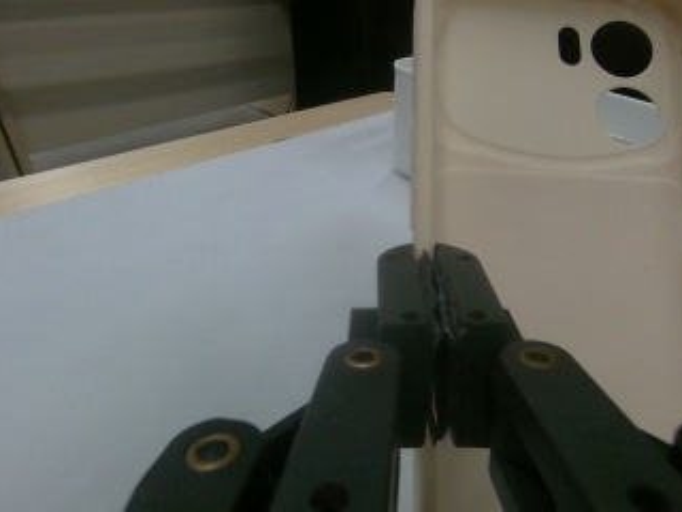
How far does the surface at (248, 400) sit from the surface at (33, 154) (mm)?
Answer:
1412mm or so.
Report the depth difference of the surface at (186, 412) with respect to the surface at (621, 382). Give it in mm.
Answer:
Depth difference is 119mm.
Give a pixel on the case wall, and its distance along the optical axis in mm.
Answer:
(425, 184), 99mm
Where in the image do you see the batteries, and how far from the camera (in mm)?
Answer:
The camera can't see the batteries from here.
